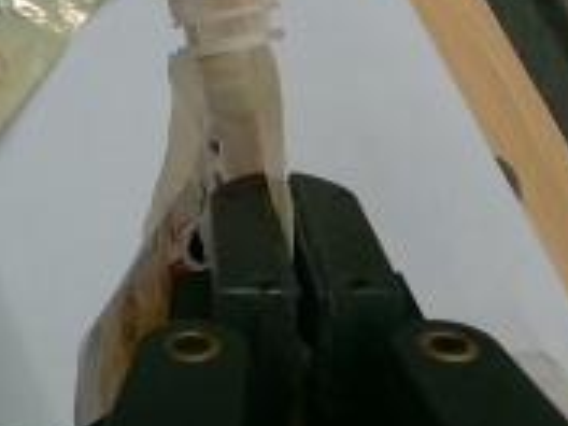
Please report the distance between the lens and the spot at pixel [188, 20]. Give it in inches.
4.0 in

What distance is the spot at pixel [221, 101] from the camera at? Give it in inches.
4.2 in

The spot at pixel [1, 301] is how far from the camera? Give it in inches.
13.7 in

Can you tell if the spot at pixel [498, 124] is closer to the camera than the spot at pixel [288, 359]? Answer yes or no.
No

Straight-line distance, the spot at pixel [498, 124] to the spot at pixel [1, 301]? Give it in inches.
14.6 in

